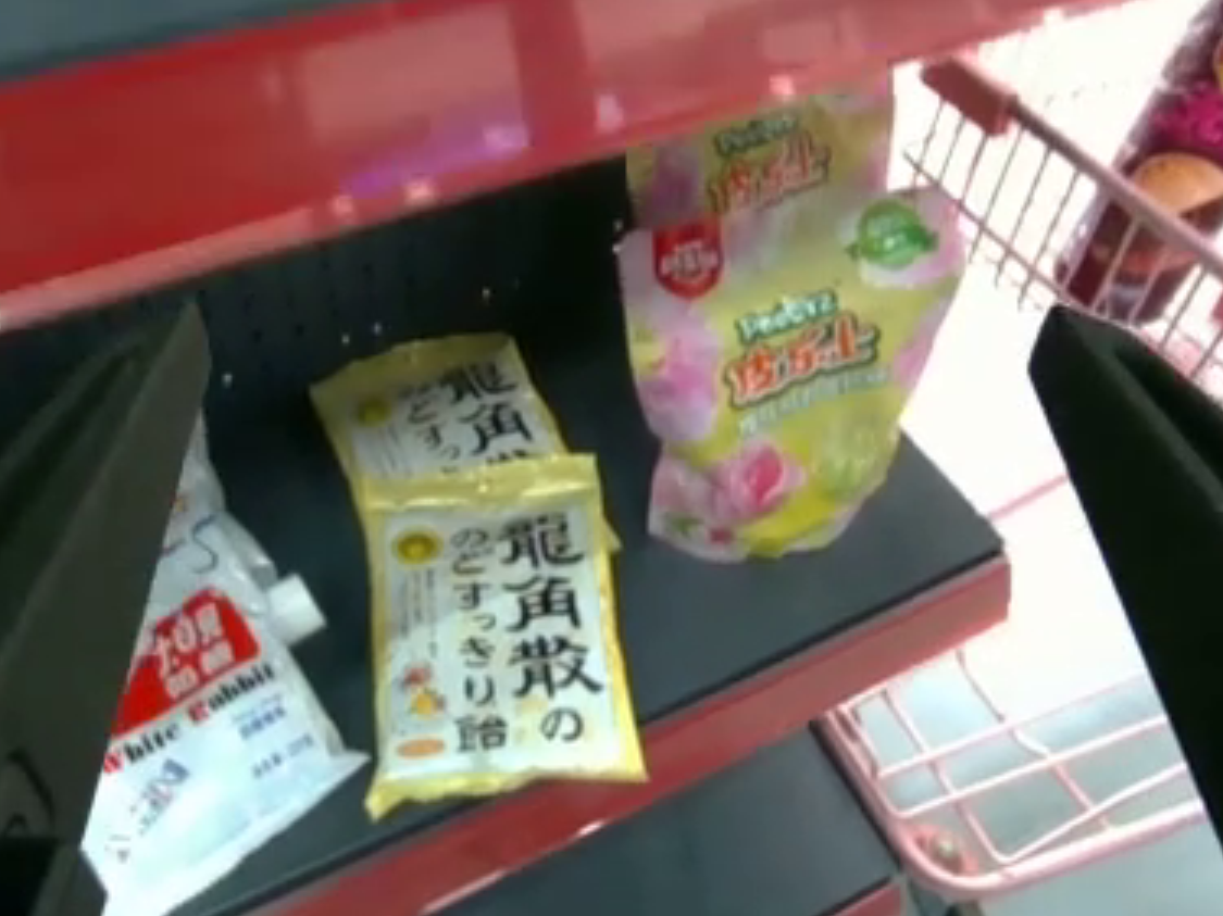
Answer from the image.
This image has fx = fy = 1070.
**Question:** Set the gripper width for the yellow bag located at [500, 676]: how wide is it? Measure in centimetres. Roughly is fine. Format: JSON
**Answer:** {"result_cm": 12}

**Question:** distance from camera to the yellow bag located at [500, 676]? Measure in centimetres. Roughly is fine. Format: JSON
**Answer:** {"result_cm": 53}

